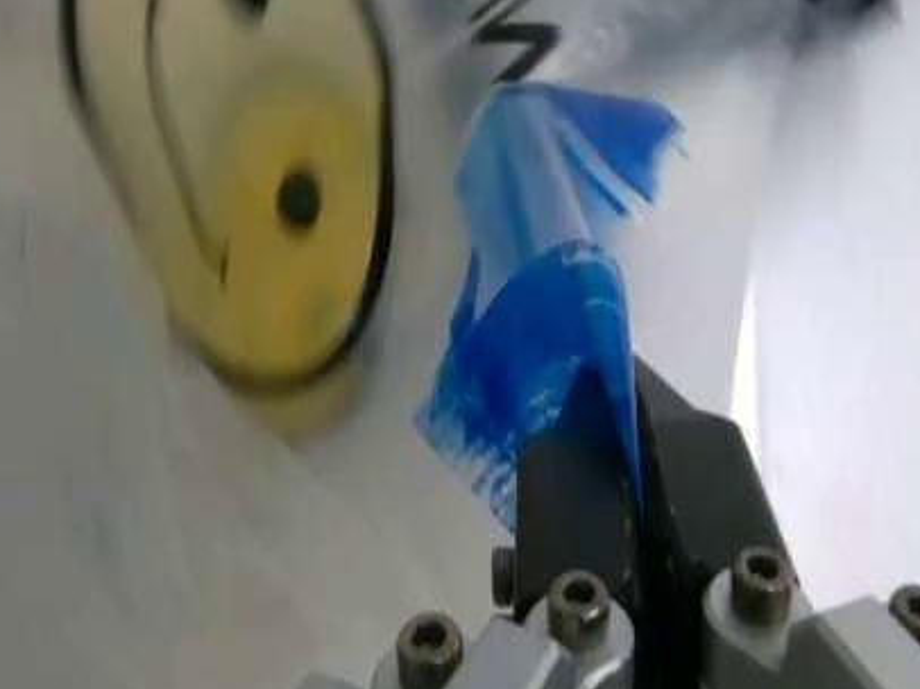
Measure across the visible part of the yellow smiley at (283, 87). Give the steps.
True span: about 12.1 cm
Opposite edges: (102, 158), (384, 49)
Apparent span = sqrt((384 - 102)^2 + (158 - 49)^2) = 302 px
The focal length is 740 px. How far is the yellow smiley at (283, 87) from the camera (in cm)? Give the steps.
Distance from the camera = focal length * true span / apparent span = 740 * 12.1 / 302 = 29.6 cm
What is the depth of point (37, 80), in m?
0.300
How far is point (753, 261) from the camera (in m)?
0.277
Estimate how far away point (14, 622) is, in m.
0.256
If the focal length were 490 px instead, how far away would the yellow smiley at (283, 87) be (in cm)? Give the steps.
Distance from the camera = focal length * true span / apparent span = 490 * 12.1 / 302 = 19.6 cm
